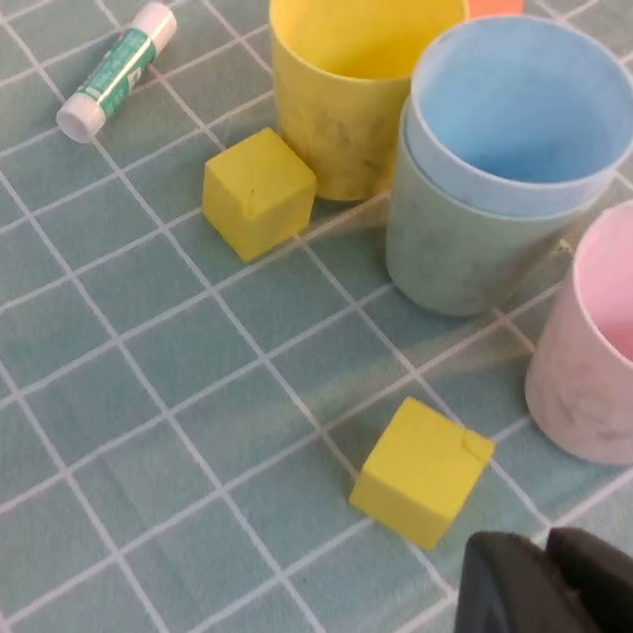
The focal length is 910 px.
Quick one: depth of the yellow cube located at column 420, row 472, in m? 0.317 m from the camera.
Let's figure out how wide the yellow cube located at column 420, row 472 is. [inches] Roughly 1.4 in.
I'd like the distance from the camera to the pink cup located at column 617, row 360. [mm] Looks like 288 mm.
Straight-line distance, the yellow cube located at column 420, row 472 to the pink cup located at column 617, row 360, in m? Around 0.073 m, point to point.
